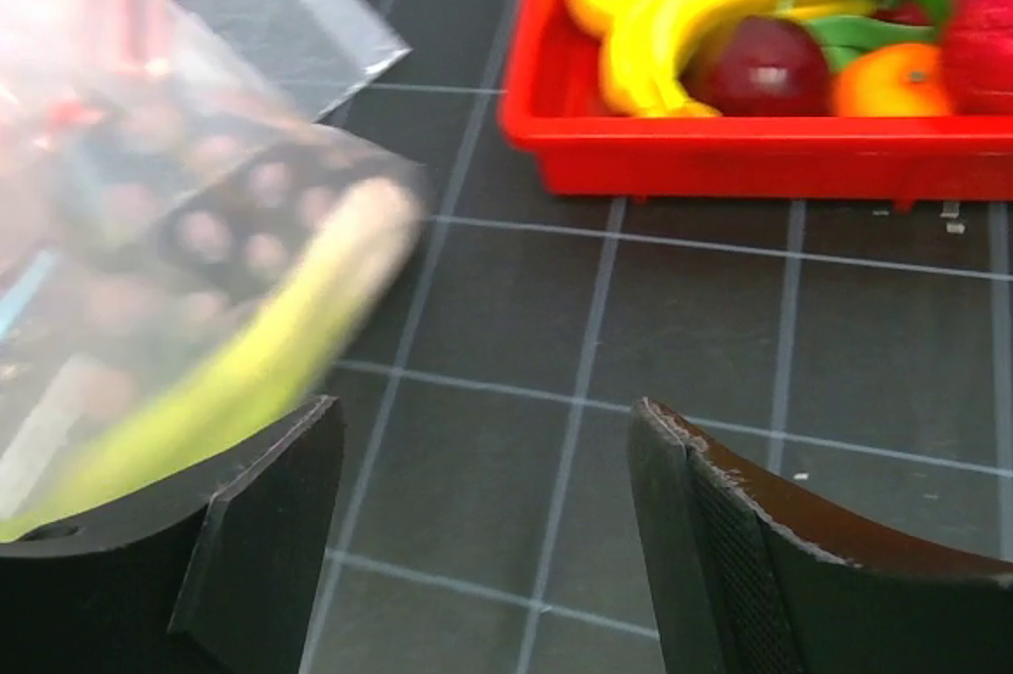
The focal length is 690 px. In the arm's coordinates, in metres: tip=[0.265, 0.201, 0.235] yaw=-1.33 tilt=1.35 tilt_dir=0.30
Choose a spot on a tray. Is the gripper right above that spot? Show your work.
Tray: at (591, 152)
Going straight down, the gripper lands at: (584, 570)
Gap right in the image ≈ 0.020 m
Gap up in the image ≈ 0.209 m
Image right, in the arm's axes = (cos(yaw), sin(yaw)) = (cos(-1.33), sin(-1.33)) = (0.238, -0.971)
Image up, in the arm's axes = (-sin(yaw), cos(yaw)) = (0.971, 0.238)
Move = gap right * image right + gap up * image up = 0.020 * (0.238, -0.971) + 0.209 * (0.971, 0.238) = (0.208, 0.030) m
New position = tip + move = (0.265, 0.201) + (0.208, 0.030) = (0.473, 0.231) m
Distance to move = sqrt(0.208^2 + 0.030^2) = 0.210 m
Lined up (within 0.02 m)? 0.210 >= 0.02, so no
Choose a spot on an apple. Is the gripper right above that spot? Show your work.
Apple: at (765, 68)
Going straight down, the gripper lands at: (584, 570)
Gap right in the image ≈ 0.115 m
Gap up in the image ≈ 0.236 m
Image right, in the arm's axes = (cos(yaw), sin(yaw)) = (cos(-1.33), sin(-1.33)) = (0.238, -0.971)
Image up, in the arm's axes = (-sin(yaw), cos(yaw)) = (0.971, 0.238)
Move = gap right * image right + gap up * image up = 0.115 * (0.238, -0.971) + 0.236 * (0.971, 0.238) = (0.257, -0.055) m
New position = tip + move = (0.265, 0.201) + (0.257, -0.055) = (0.522, 0.146) m
Distance to move = sqrt(0.257^2 + (-0.055)^2) = 0.263 m
Lined up (within 0.02 m)? 0.263 >= 0.02, so no
